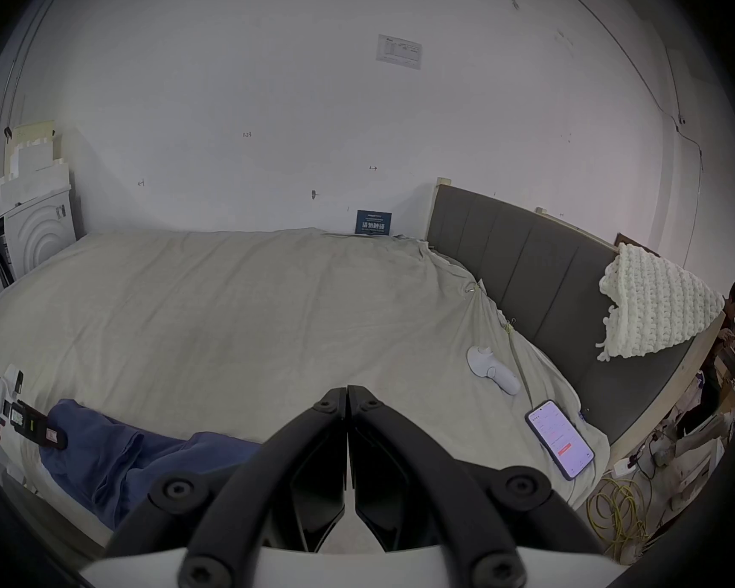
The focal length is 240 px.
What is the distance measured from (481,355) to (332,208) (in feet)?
3.13

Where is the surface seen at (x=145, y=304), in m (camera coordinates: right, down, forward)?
(-0.556, 0.033, 0.438)

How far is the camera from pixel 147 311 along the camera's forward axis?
16.57 inches

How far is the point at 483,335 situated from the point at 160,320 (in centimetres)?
75.1

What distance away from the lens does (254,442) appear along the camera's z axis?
27.3cm

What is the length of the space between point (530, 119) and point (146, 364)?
6.448 feet

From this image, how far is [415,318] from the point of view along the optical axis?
56.7 centimetres

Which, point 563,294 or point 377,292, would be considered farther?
point 377,292

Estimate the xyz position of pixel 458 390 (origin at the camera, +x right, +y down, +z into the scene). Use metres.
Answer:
(0.167, 0.176, 0.404)

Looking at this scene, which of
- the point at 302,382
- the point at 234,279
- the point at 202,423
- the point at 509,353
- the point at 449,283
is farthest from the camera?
the point at 449,283

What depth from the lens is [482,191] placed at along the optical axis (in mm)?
1206

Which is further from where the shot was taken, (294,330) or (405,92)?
(405,92)

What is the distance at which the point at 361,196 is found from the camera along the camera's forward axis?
3.671 feet

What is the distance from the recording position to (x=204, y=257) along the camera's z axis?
0.71 m

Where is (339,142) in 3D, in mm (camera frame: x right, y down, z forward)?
(-119, -695, 965)

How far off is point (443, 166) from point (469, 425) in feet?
3.86

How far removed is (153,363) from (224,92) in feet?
3.80

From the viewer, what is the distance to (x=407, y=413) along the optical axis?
0.36 meters

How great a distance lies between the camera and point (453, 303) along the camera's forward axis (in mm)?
643

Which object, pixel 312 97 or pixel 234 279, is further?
pixel 312 97

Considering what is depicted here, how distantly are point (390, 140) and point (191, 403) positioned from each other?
1213mm

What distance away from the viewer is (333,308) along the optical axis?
1.855 ft

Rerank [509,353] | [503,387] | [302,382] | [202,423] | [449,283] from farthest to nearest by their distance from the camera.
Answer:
1. [449,283]
2. [509,353]
3. [503,387]
4. [302,382]
5. [202,423]
